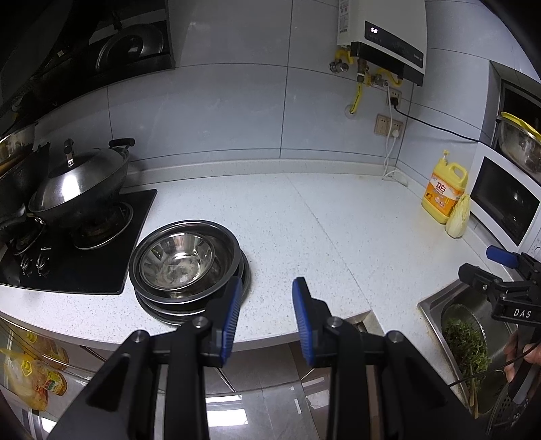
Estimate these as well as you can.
Straight-line distance, the surface at (x=432, y=206) to the surface at (x=181, y=343)? -> roughly 81.5 cm
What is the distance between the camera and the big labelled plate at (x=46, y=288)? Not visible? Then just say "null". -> null
Depth of the surface at (x=296, y=121) from the viewer? -> It's 63.4 cm away.
Point to a small bowl, then give the depth in centimeters. Not visible? Then just say "null". -> (x=175, y=259), 33.7 cm
